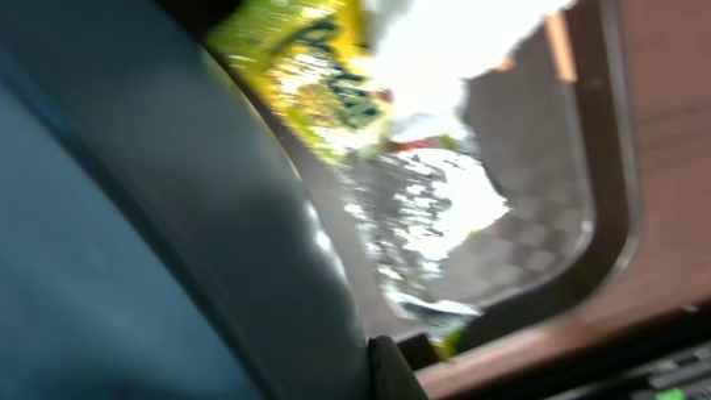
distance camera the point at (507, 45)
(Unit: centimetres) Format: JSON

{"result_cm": 13.0}

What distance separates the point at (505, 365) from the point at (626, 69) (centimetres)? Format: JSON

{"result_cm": 17.1}

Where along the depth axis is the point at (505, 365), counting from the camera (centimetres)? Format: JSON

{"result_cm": 24.9}

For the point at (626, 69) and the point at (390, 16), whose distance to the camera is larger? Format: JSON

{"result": "point at (626, 69)"}

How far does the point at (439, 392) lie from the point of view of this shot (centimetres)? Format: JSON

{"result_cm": 25.5}

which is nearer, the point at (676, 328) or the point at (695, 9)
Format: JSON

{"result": "point at (695, 9)"}

